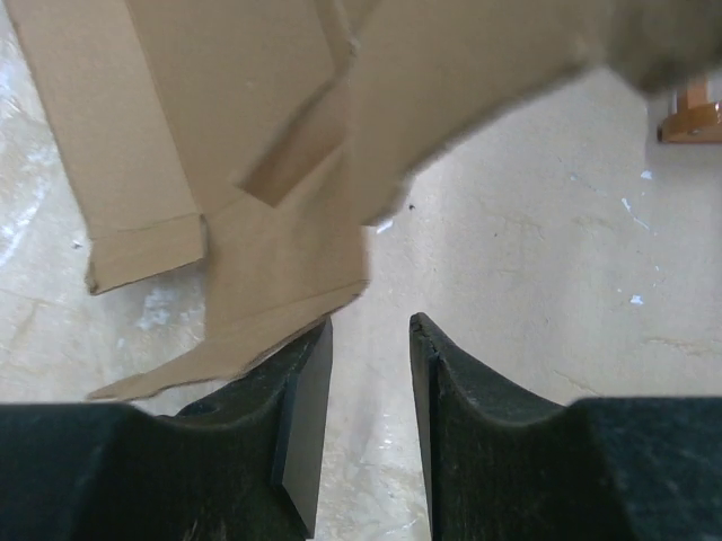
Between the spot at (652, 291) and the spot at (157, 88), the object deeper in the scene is the spot at (652, 291).
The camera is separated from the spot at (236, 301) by 18.5 centimeters.
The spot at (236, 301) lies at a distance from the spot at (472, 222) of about 12.3 centimeters.
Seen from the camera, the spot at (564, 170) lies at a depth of 23.9 centimeters.
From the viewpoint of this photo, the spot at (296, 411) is 8.3 centimeters away.
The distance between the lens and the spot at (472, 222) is 22.9 centimeters.
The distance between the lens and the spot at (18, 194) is 18.8 centimeters.
